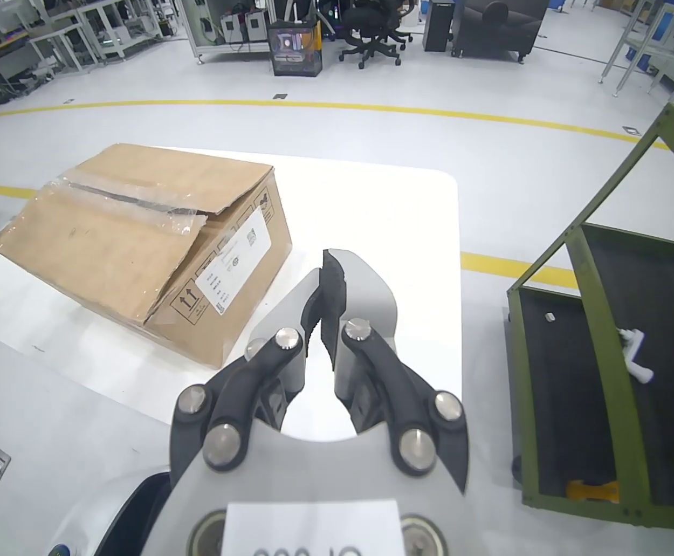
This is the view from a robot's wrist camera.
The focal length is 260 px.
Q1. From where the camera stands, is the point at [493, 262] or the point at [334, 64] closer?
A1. the point at [493, 262]

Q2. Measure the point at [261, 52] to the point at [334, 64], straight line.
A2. approx. 3.5 ft

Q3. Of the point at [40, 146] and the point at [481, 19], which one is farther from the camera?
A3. the point at [481, 19]

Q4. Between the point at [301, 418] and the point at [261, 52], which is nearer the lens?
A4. the point at [301, 418]

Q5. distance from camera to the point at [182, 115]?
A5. approx. 7.0 ft

